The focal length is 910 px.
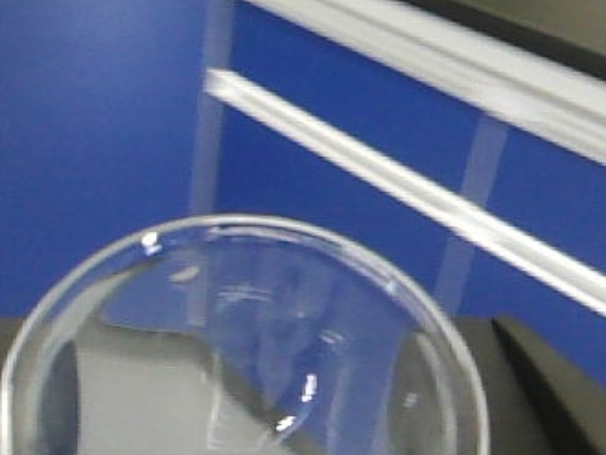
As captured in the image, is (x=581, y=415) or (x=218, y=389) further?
(x=218, y=389)

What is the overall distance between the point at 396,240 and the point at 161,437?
94.8cm

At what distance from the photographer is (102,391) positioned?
114 mm

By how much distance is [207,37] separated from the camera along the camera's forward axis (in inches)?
44.38

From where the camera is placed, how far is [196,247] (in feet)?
0.38

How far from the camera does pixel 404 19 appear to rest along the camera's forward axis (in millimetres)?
920

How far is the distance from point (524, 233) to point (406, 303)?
0.85 metres

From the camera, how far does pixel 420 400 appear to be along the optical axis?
0.356ft

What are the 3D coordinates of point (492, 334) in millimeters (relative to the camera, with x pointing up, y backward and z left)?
(-13, -117, -23)

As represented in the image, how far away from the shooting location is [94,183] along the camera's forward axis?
126.0 cm

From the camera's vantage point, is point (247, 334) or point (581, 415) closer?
point (581, 415)

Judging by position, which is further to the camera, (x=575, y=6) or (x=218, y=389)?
(x=575, y=6)

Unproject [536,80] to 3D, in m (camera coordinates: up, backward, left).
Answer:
(0.136, -0.848, -0.213)

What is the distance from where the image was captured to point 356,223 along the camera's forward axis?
3.582 feet

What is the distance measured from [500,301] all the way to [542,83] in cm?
25.1

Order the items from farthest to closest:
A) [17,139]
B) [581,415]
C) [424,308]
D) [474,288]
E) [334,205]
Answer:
[17,139] → [334,205] → [474,288] → [424,308] → [581,415]

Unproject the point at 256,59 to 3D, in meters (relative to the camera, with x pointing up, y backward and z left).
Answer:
(0.204, -1.099, 0.056)

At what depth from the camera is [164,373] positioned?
0.398 ft

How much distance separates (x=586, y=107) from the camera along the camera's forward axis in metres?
0.83

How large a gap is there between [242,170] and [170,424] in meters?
1.08

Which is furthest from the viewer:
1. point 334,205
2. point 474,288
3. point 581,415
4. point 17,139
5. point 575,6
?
point 17,139

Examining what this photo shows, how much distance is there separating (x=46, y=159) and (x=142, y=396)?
3.829 ft

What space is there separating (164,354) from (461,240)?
891 millimetres
